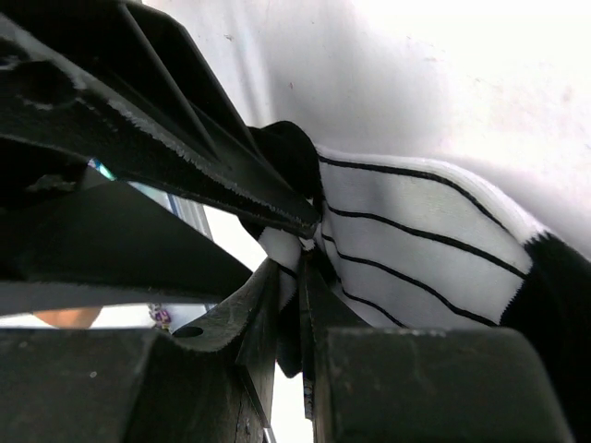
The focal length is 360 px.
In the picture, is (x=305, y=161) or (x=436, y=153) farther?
(x=305, y=161)

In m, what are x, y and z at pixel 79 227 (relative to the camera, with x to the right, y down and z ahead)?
(-0.065, 0.002, 0.106)

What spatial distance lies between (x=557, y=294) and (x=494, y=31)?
0.178 feet

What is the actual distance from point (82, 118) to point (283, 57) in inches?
3.36

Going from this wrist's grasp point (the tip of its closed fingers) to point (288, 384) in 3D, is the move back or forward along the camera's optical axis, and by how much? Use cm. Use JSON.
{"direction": "forward", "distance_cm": 11.5}

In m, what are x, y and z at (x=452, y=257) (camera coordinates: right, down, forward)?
(0.039, 0.010, 0.093)

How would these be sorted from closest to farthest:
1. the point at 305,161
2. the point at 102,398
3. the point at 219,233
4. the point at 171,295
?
the point at 102,398
the point at 171,295
the point at 305,161
the point at 219,233

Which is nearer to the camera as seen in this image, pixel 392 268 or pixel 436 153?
pixel 436 153

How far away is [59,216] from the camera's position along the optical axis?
10.4 cm

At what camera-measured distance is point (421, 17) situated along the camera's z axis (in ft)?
0.277

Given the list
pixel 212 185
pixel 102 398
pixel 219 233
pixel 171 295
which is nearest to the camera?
pixel 102 398

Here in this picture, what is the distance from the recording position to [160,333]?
41 millimetres

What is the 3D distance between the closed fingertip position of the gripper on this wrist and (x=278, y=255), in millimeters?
14

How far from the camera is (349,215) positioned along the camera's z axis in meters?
0.124

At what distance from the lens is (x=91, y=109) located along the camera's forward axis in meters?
0.068

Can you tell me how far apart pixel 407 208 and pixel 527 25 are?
0.160ft

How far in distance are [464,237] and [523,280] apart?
0.016 metres

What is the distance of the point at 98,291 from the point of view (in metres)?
0.099

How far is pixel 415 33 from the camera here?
8.7cm

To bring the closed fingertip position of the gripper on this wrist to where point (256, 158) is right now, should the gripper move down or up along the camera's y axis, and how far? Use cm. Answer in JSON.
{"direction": "up", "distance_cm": 3.8}

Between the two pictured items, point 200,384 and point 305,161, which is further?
point 305,161

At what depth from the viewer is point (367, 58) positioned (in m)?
0.102

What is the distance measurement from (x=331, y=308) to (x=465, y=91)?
6.0 cm

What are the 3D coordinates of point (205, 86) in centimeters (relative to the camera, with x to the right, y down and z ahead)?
(-3.1, -4.2, 11.5)

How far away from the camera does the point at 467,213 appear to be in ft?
0.280

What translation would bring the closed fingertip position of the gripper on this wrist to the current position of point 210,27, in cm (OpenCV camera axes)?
(-4.0, -11.2, 2.5)

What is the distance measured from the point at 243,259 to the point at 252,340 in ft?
0.565
